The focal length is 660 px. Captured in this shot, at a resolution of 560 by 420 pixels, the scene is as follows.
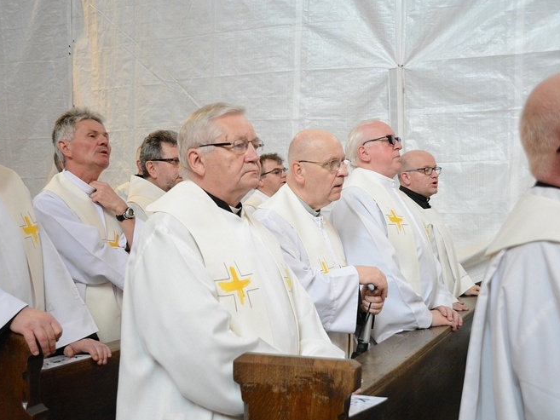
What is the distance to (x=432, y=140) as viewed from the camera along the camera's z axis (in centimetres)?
627

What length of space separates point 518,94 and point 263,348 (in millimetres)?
4544

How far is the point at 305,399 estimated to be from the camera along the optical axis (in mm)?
2082

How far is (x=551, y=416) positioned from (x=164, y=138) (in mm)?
4310

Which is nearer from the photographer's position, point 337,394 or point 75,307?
point 337,394

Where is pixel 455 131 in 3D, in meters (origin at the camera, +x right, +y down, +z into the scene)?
(1.64, -0.73, 6.21)

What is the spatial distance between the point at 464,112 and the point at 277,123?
5.91 ft

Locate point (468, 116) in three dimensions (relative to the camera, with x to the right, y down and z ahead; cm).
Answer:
(175, -87, 617)

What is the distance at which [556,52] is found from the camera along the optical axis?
19.3ft

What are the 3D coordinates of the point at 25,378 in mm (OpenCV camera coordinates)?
(-987, 656, 2555)

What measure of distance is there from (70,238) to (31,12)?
4.34 meters

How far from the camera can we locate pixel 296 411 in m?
2.09

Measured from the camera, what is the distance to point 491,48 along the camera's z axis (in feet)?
20.0

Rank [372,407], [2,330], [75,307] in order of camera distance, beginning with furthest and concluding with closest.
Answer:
[75,307] > [2,330] > [372,407]

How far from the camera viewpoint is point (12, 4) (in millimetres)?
7292

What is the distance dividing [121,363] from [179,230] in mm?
531

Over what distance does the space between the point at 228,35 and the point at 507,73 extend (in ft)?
9.11

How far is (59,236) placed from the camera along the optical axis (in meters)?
3.94

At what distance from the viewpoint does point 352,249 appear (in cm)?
439

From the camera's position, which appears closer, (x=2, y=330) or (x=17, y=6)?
(x=2, y=330)

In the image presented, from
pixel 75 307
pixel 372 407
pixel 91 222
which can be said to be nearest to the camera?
pixel 372 407

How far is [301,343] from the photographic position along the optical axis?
276 cm

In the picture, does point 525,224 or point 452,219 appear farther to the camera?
point 452,219
